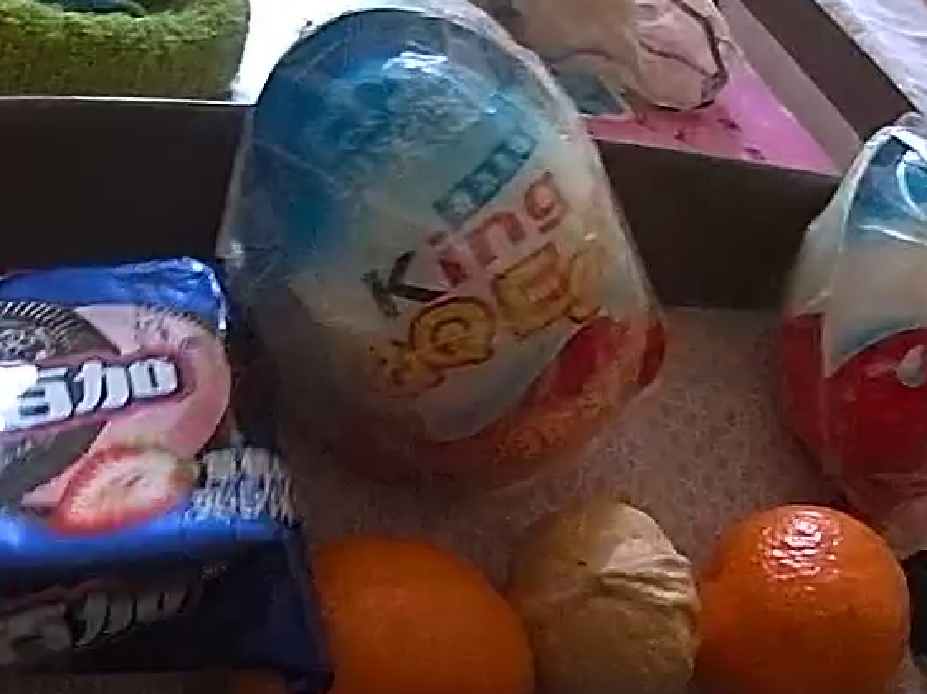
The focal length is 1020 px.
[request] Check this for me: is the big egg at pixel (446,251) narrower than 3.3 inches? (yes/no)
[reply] Yes.
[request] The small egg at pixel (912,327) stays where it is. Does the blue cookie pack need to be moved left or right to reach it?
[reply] Right.
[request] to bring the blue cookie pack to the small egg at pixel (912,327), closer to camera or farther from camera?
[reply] Farther.
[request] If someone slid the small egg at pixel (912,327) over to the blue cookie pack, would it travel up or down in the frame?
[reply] Down.
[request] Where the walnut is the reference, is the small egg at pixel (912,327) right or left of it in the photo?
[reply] Right.
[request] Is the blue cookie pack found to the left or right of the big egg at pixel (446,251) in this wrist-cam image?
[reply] Left.
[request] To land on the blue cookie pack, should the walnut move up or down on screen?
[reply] Up.
